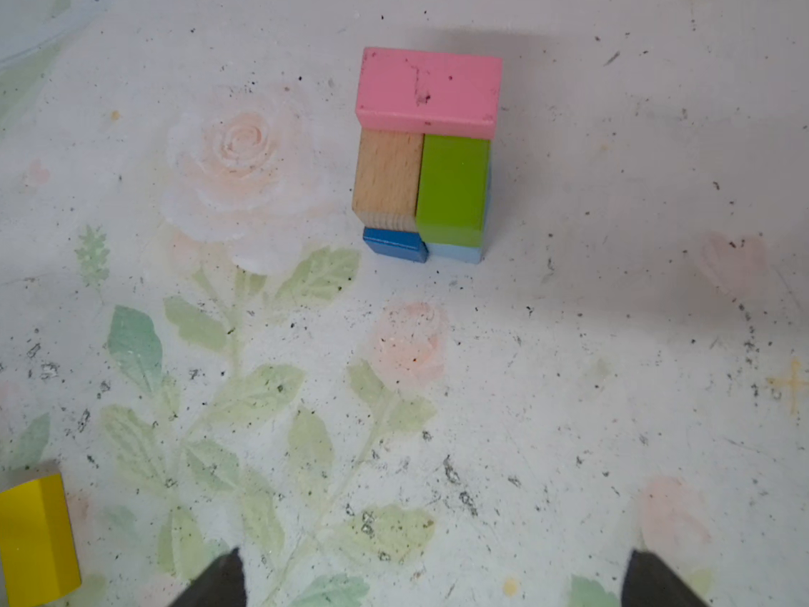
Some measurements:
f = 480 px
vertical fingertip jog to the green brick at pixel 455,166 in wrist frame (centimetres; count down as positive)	-4.3
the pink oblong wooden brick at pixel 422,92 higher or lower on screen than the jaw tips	higher
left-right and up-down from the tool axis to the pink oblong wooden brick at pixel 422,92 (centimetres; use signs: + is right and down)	(-0.3, -7.2)
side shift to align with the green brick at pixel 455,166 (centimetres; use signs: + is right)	1.1
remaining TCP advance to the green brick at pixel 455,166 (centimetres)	15.2
